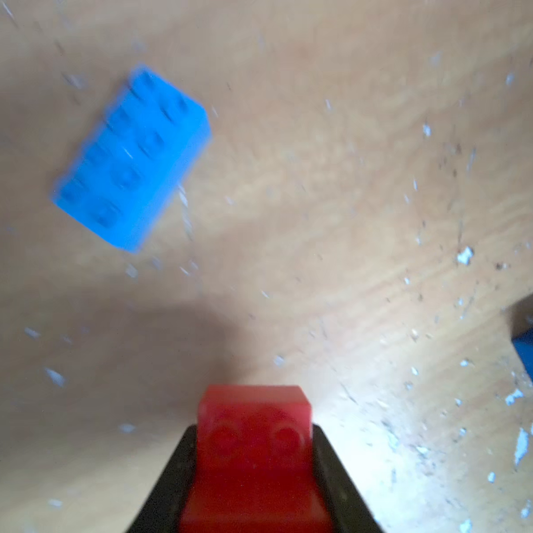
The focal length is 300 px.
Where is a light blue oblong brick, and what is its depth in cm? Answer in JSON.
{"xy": [132, 159], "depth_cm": 11.9}
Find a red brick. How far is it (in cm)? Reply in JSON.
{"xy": [254, 461], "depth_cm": 7.6}
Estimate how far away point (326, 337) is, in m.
0.134
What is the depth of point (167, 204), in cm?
13.6
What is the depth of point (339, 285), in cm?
13.5
